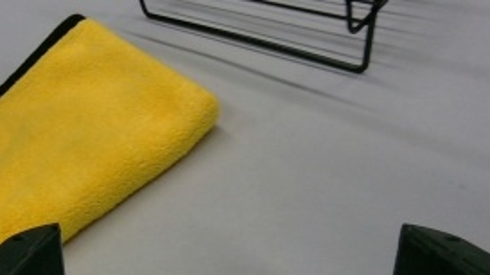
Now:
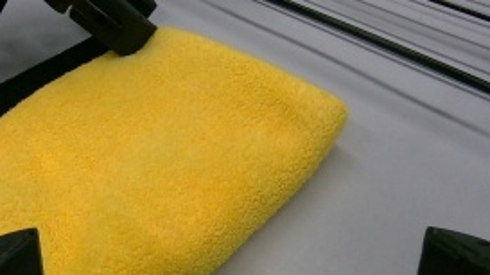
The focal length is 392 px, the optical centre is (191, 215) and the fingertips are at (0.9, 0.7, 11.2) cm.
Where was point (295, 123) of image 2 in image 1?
[173, 111]
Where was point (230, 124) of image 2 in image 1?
[128, 113]
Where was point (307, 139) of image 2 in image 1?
[179, 122]
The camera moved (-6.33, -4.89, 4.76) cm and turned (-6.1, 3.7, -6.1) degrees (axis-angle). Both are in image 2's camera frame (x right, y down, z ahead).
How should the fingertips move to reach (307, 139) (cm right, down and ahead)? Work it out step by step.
In image 1: (179, 122)
Lens distortion: small
Without the rotation = (179, 122) rotated by (6.1, -3.7, 6.1) degrees = (165, 74)
Shift in x = 165 - 307 = -142 px
Pixels from centre = 165 - 191 = -26 px
Depth = (focal length * move right - pixels from centre * move ahead) / shift = (392 * (-6.33) - (-26) * 4.76) / (-142) = (-2481.36 - (-123.76)) / (-142) = -2357.6 / (-142) = 16.6 cm
Right of the camera = (x - centre x) * depth / focal length = (307 - 191) * 16.6 / 392 = 4.9 cm
Down from the camera = (y - centre y) * depth / focal length = (139 - 215) * 16.6 / 392 = -3.2 cm
From the fingertips = (right, down, depth) - fingertips = (4.9, -3.2, 16.6) - (0.9, 0.7, 11.2) = (4.0, -3.9, 5.4) cm
Between the fingers? no
